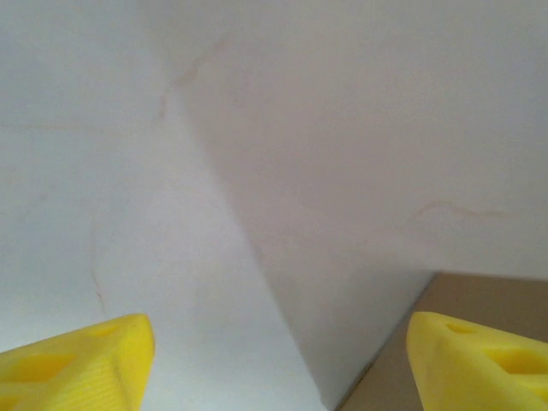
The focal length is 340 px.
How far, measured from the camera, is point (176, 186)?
0.804ft

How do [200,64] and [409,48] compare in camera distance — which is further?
[409,48]

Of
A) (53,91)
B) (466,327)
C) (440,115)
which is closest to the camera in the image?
(466,327)

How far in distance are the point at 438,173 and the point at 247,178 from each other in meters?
0.15

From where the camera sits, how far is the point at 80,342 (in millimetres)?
74

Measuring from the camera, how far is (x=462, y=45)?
290 mm

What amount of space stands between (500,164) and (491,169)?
1.0 centimetres

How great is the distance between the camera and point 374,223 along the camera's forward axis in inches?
10.04

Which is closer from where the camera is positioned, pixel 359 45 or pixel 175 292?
pixel 175 292

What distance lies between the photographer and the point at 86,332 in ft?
0.26

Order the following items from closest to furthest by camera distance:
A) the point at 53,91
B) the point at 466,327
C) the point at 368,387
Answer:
the point at 466,327
the point at 368,387
the point at 53,91

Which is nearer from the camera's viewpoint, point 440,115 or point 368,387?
point 368,387

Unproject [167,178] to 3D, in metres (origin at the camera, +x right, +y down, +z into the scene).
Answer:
(-0.078, -0.019, 0.245)

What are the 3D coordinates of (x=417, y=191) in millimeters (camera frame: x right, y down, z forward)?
(112, -11, 263)

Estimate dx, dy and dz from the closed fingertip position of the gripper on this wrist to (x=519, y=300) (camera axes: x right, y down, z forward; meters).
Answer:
(0.128, 0.015, 0.083)

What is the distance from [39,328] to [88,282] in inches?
1.61

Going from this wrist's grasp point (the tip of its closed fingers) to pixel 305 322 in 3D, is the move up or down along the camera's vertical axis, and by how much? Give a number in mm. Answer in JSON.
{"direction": "down", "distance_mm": 48}

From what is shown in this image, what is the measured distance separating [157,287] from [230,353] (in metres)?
0.07

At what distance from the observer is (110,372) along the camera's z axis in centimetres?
7.2

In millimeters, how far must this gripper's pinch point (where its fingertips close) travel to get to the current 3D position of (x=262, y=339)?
152

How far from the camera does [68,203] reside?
235 mm

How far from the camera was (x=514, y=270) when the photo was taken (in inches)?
10.24

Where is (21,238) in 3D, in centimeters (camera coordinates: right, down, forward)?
(-17.3, 2.3, 22.8)

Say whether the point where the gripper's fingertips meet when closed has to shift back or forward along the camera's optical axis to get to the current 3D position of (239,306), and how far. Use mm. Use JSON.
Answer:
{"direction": "forward", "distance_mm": 142}

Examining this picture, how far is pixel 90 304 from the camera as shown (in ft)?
0.74

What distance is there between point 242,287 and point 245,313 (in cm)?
1.8

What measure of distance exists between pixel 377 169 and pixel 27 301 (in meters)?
0.26
